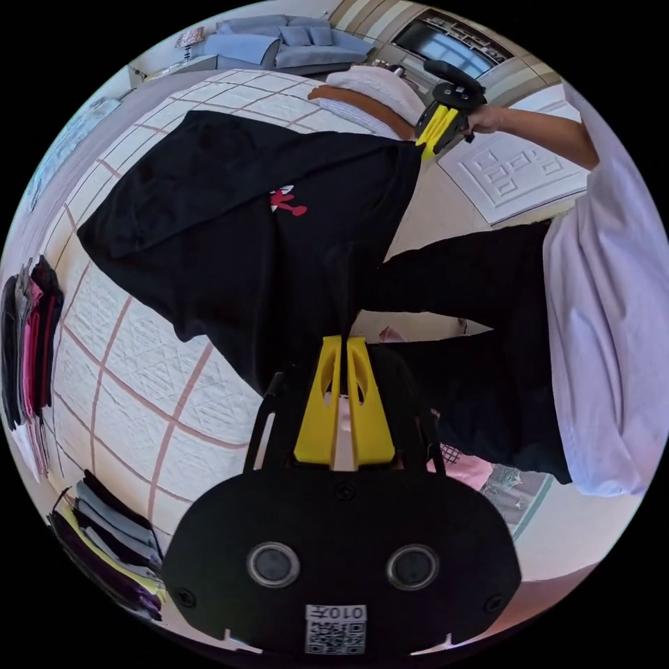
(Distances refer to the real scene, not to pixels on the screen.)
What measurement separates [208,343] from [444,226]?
1.32 meters

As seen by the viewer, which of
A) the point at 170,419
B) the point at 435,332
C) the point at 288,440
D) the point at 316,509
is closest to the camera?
the point at 316,509

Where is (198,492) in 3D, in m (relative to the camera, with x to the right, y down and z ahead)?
(-0.211, 0.229, 0.194)

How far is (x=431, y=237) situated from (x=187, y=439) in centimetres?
126.2

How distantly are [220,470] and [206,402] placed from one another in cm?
11.2

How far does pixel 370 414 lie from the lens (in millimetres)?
75

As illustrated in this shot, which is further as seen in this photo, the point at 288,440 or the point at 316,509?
the point at 288,440

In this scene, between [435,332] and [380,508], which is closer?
[380,508]

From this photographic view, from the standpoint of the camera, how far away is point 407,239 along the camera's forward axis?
2.897 ft

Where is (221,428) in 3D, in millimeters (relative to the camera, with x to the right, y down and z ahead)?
(-157, 117, 218)

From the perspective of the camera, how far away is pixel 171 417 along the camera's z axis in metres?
0.19

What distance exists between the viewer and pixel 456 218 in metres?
1.02

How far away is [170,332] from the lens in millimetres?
191

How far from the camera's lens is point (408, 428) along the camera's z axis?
0.224ft

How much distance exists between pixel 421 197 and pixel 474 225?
1.808ft

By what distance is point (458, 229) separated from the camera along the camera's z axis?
1.03m

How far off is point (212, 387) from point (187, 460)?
0.398 feet

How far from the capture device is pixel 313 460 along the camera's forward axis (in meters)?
0.06

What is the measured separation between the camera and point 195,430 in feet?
0.66

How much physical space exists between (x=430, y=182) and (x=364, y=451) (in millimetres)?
1510

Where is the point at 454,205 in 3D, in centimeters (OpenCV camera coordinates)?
(80.0, -93.3, 101.2)

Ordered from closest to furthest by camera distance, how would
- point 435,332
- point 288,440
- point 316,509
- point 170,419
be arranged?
point 316,509
point 288,440
point 170,419
point 435,332

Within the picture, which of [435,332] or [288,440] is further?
[435,332]
